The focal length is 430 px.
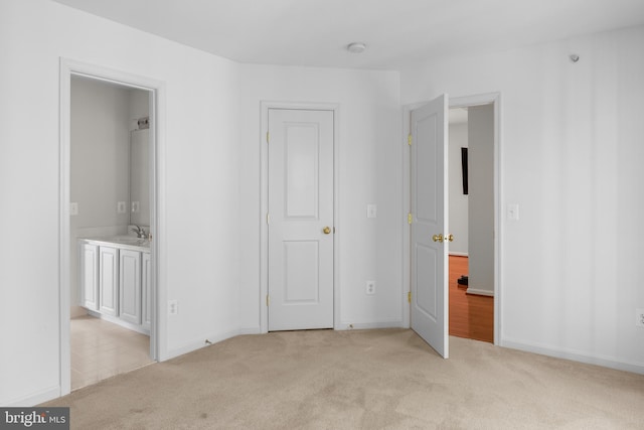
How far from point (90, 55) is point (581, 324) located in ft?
13.0

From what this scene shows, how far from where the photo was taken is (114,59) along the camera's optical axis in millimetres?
2945

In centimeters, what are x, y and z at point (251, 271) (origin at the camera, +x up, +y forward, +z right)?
(-52, 392, -65)

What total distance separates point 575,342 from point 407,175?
6.30 feet

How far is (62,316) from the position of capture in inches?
104

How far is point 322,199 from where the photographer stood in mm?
4004

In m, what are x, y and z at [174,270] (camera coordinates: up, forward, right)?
(-0.44, 3.38, -1.16)

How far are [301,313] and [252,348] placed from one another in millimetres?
640

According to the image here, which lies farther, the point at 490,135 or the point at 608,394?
the point at 490,135

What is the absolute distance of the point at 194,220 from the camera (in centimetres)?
352

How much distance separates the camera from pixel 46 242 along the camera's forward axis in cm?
259

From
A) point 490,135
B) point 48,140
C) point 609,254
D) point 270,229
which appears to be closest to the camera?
point 48,140

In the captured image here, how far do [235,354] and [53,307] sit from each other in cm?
134

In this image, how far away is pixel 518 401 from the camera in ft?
8.50

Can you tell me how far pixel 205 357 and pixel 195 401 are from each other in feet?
2.43

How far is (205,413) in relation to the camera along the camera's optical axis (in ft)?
8.02

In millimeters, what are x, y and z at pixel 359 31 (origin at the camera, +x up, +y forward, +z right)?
(1340, 3137, 276)

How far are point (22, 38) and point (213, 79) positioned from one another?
1.44m

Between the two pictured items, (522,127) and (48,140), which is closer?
(48,140)

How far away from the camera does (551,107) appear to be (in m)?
3.35

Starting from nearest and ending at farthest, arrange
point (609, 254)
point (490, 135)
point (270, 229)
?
point (609, 254)
point (270, 229)
point (490, 135)

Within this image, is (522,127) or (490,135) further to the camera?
(490,135)

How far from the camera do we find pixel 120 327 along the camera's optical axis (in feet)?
13.6
